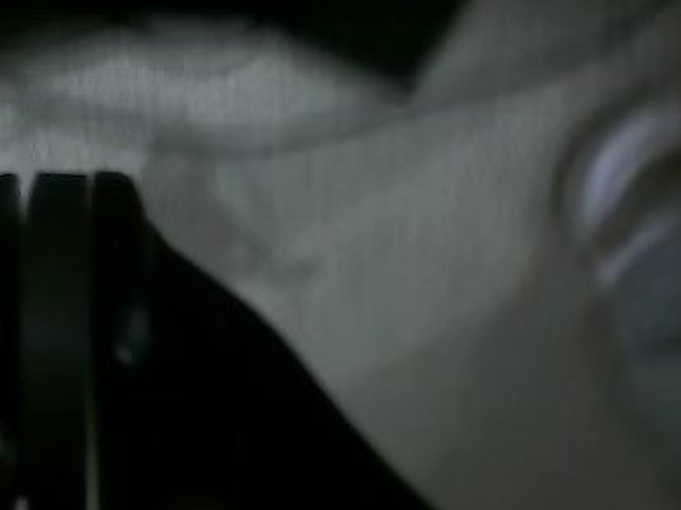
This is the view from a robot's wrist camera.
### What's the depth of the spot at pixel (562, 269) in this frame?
Approximately 33.5 cm.

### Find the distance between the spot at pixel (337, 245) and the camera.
Approximately 30.4 cm.

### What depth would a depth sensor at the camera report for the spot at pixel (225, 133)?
Approximately 27.5 cm.

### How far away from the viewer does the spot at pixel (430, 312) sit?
Approximately 32.6 cm.

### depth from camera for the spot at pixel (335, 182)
Approximately 29.4 cm.

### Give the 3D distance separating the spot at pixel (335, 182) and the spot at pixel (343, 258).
Approximately 2.7 cm.

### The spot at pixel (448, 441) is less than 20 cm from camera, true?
No.

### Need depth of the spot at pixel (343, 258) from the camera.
Approximately 30.6 cm.

